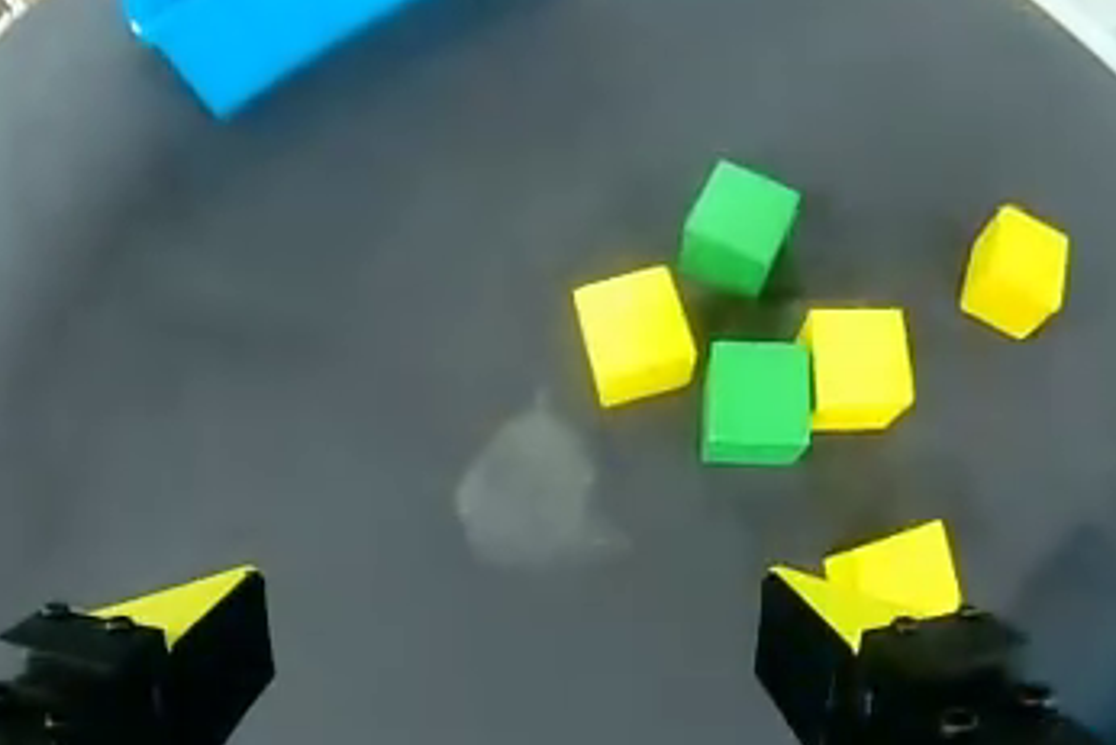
the green cube near x=743, y=220 measured width - 3.0 cm
the yellow cube near x=633, y=324 distance from lens - 19.9 cm
